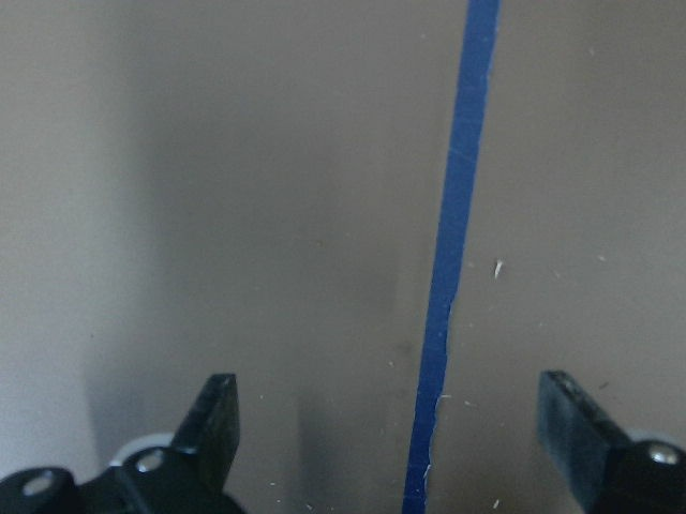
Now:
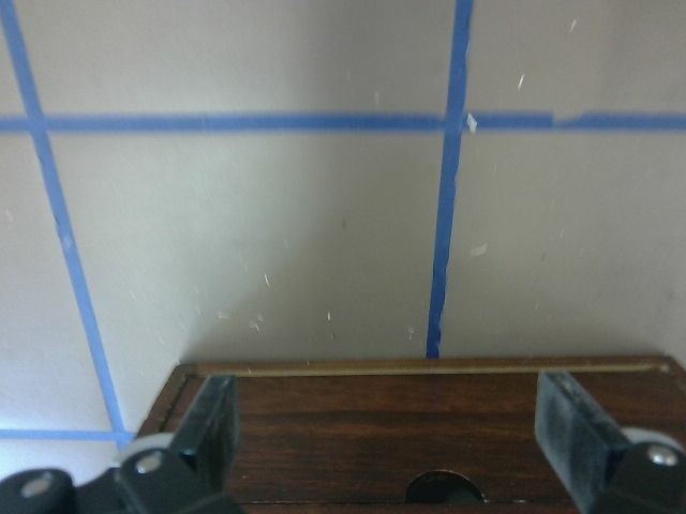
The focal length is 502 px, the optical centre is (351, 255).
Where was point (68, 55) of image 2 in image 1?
out of view
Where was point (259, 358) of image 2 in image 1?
out of view
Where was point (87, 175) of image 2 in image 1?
out of view
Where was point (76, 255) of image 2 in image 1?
out of view
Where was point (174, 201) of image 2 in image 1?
out of view
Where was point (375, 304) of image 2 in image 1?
out of view
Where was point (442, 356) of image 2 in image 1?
out of view
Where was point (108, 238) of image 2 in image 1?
out of view
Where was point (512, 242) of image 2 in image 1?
out of view
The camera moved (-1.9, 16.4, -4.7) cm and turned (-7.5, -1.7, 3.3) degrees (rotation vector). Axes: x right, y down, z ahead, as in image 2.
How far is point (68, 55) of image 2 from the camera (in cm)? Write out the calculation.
Match in image 1: out of view, so can't triangulate
Depth by eye ≈ 26.6 cm
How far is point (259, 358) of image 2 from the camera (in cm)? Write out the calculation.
Match in image 1: out of view, so can't triangulate
Depth by eye ≈ 34.7 cm
